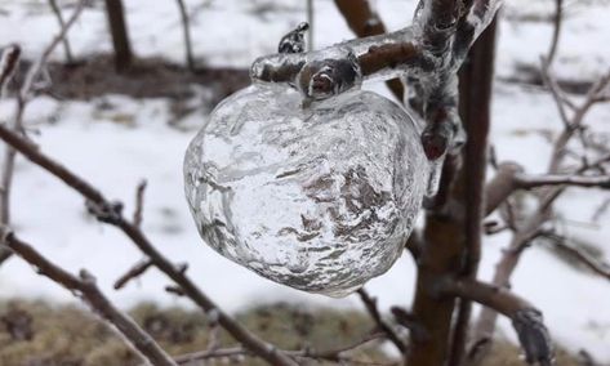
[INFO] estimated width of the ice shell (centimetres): 6.7
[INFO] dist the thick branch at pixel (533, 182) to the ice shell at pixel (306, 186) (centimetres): 23.8
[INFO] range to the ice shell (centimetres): 29.4
